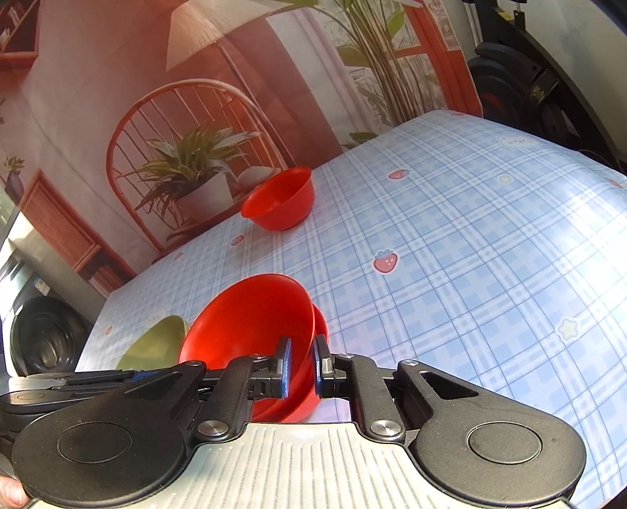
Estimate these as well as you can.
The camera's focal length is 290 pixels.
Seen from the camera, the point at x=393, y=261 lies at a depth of 27 centimetres.
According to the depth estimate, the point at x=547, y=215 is 20 centimetres from the camera.
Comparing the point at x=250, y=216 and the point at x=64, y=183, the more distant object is the point at x=64, y=183.
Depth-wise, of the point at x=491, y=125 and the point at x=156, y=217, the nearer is the point at x=491, y=125.
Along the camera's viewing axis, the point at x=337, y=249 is 33 centimetres out.
